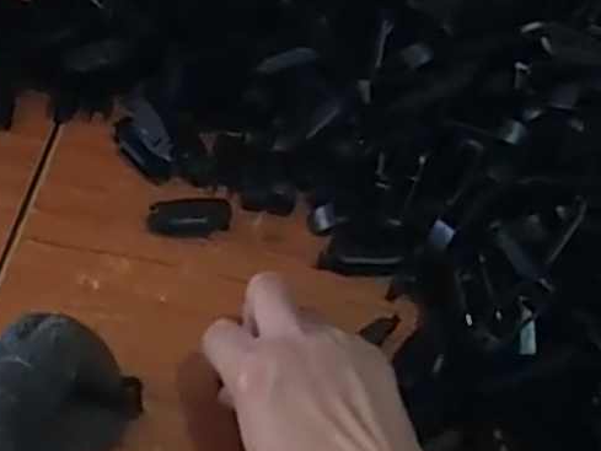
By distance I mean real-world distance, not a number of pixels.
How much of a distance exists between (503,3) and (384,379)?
0.848 ft

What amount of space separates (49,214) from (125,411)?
145 mm

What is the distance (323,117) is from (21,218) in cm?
19.6

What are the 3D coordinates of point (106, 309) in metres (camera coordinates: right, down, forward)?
(-0.112, 0.048, 0.478)

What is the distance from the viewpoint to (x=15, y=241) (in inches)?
19.52

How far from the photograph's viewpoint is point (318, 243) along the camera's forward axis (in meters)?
0.522

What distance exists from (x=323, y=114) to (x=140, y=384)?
0.646 feet

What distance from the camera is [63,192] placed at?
0.519m

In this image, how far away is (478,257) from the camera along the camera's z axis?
18.35 inches

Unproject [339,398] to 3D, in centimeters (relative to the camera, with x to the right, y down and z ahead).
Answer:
(1.6, 7.5, 37.2)

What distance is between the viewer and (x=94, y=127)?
54.9 cm

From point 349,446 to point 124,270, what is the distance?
0.197 metres

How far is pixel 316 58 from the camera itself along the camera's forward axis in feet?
1.888

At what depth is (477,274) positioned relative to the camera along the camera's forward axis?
46.9 cm

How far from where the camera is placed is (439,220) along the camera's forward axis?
481mm

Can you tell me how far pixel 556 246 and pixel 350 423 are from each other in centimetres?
16.5

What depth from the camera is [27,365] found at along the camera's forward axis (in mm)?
372

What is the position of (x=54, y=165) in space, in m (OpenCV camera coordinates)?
(-0.158, -0.039, 0.529)
